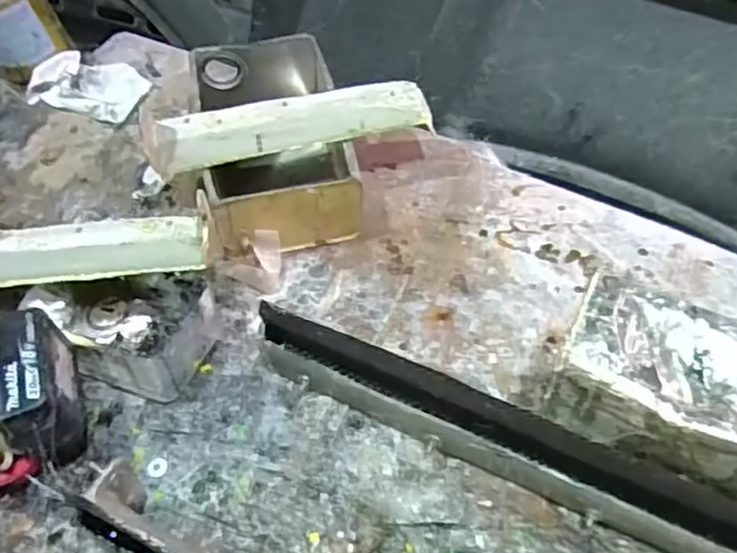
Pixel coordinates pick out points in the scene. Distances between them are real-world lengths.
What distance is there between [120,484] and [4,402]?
0.112 metres

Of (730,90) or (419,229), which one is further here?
(730,90)

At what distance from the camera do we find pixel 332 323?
2.346 ft

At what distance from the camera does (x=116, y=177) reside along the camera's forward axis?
2.753ft

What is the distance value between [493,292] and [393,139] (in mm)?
278

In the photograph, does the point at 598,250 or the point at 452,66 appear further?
the point at 452,66

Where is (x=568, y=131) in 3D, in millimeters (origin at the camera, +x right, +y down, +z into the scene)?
(459, -333, 1503)

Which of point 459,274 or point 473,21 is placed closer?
point 459,274

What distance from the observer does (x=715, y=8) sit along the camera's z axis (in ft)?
4.073

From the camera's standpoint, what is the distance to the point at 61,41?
907mm

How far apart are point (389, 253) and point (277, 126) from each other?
0.631ft

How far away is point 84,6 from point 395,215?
5.128ft

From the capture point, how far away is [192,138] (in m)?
0.721

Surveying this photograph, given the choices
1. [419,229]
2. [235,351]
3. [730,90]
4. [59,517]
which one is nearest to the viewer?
[59,517]

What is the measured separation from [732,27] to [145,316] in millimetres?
1204

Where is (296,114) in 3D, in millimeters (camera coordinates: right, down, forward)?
(-81, -183, 742)

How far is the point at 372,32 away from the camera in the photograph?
1537 millimetres

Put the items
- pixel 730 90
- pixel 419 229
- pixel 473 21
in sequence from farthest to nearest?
pixel 473 21, pixel 730 90, pixel 419 229

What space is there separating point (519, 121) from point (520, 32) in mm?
208

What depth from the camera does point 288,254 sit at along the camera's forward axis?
2.504ft

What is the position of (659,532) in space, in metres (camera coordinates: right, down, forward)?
(0.238, 0.209, 0.541)

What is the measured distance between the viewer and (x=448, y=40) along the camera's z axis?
4.880 feet

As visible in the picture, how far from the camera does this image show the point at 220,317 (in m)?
0.709
